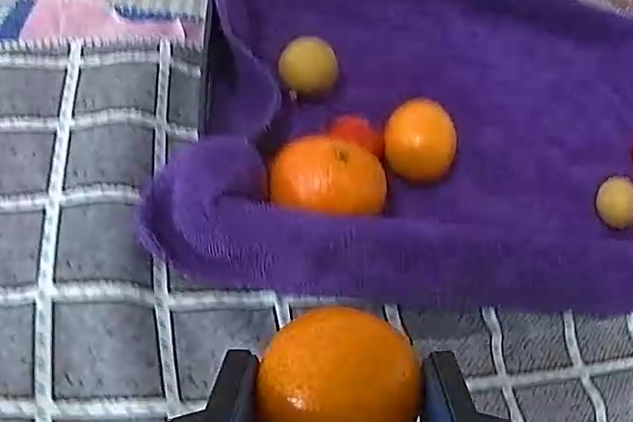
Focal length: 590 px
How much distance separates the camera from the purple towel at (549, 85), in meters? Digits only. 0.334
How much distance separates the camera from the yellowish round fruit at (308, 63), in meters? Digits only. 0.246
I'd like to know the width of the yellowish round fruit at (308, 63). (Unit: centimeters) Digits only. 2.6
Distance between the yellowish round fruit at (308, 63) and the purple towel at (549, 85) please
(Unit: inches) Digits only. 6.5
